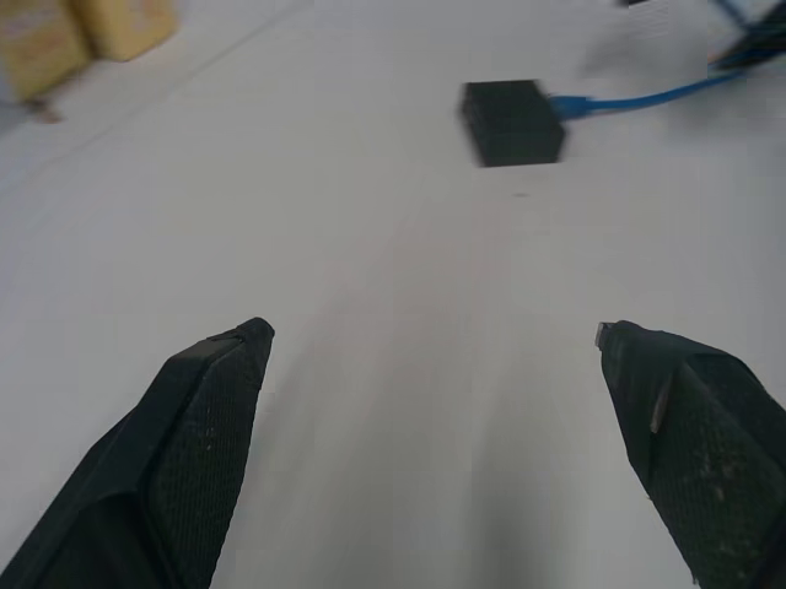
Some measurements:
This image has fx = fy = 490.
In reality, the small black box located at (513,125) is 1.9 inches wide.
